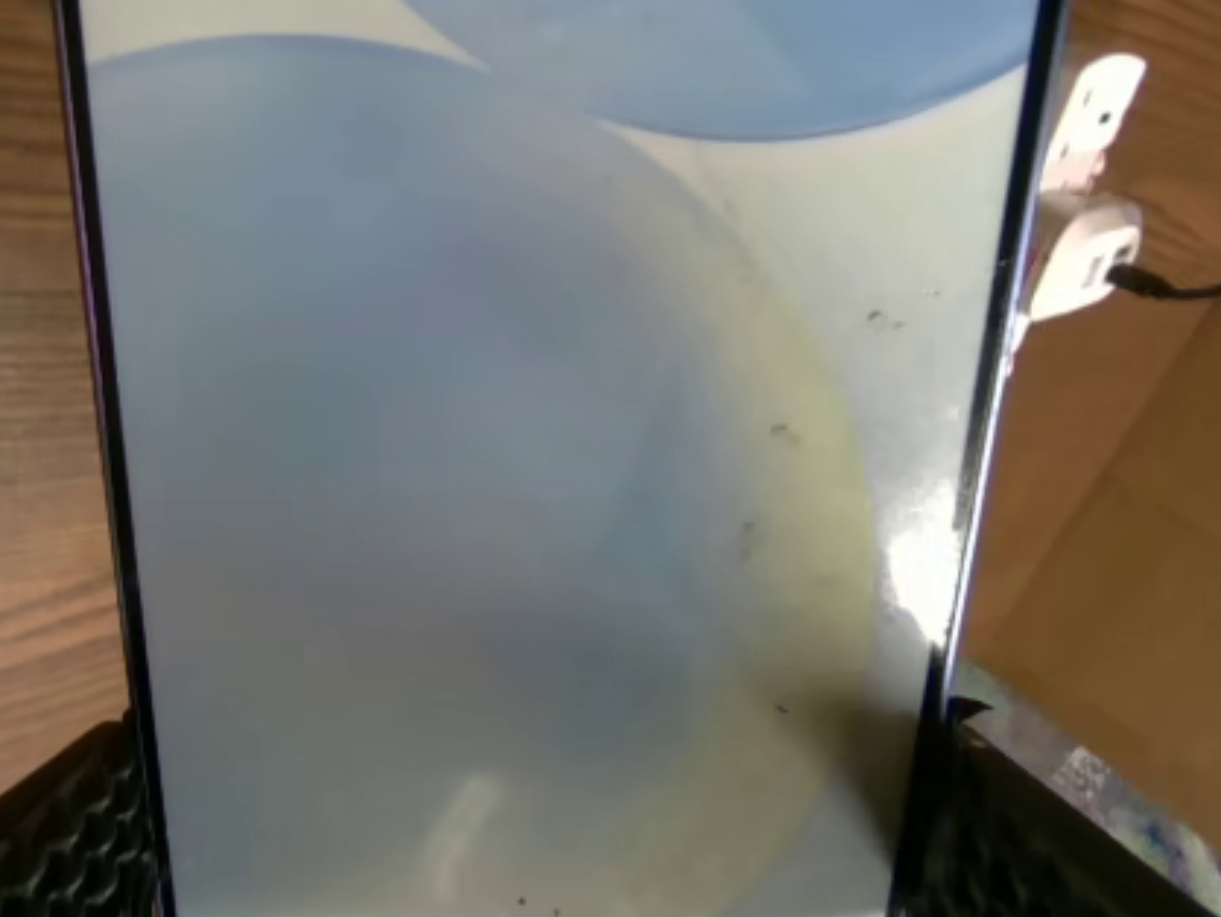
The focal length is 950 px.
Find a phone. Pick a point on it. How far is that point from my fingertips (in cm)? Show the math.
Where the fingertips would meet: pixel (483, 779), depth ≈ 9.5 cm
Phone: pixel (559, 182), depth ≈ 7.2 cm
Ahead = object depth − fingertip depth = 7.2 − 9.5 = -2.3 cm
Right of the fingertips ≈ 0.6 cm
Down from the fingertips ≈ -5.3 cm
Distance = √(ahead² + right² + down²) = √((-2.3)² + 0.6² + (-5.3)²) = 5.8 cm
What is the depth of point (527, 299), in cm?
7.5
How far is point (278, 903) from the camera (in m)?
0.09
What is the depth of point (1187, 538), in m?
0.74
